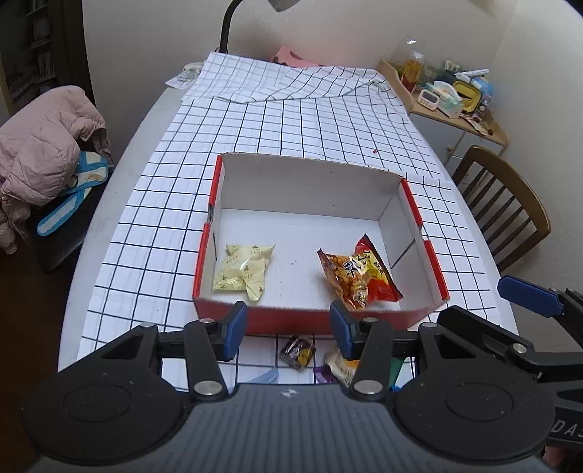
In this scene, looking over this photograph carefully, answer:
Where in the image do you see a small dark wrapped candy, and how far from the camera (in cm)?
[298,352], 29.4 cm

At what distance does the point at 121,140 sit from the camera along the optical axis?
1.103m

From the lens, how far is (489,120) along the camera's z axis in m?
0.928

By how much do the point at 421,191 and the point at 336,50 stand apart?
0.745m

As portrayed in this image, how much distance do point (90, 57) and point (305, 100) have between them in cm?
96.0

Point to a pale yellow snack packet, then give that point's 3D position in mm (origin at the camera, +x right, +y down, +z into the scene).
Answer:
(244, 271), at (-53, 35, 328)

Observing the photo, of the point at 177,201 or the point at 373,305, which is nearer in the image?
the point at 373,305

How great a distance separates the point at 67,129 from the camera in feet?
2.152

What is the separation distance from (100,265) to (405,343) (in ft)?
1.308

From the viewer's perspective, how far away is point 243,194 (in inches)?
15.95

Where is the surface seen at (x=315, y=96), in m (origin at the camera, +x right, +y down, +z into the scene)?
(0.083, -0.443, 0.741)

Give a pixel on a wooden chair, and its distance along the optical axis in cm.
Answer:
(507, 204), 79.0 cm

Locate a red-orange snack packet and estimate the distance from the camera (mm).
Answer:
(359, 275), 321 mm

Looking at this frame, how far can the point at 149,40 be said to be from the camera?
2.434ft

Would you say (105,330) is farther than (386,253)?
No

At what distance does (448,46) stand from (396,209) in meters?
1.060

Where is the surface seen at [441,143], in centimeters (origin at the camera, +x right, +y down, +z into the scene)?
(60.1, -38.7, 89.9)

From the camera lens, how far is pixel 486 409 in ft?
0.137

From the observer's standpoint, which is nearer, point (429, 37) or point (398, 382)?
point (398, 382)

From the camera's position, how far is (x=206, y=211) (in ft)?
1.378

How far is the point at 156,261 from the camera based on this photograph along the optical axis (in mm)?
355
